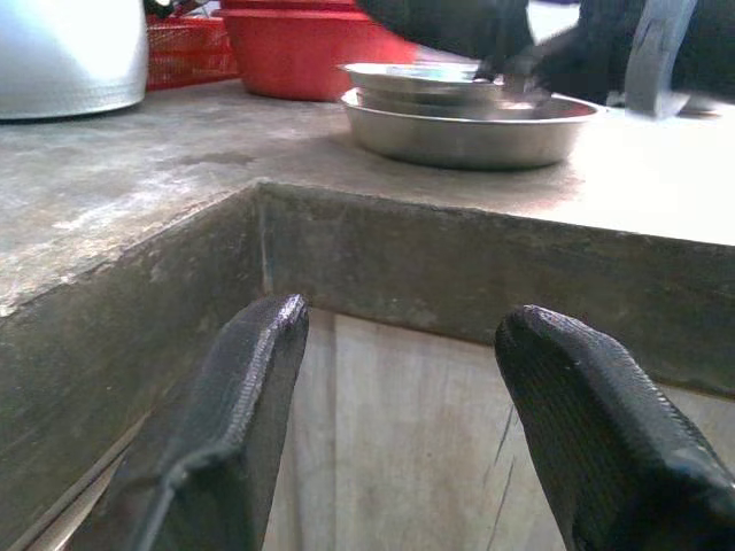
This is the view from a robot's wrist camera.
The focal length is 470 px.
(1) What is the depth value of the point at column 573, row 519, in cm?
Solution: 7.1 cm.
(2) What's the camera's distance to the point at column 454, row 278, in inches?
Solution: 9.8 in.
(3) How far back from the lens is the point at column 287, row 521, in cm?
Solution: 42.2 cm.
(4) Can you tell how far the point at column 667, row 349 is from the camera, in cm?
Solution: 22.8 cm.
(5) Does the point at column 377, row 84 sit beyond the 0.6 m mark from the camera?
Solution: No.
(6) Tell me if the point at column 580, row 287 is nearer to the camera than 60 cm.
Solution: Yes.
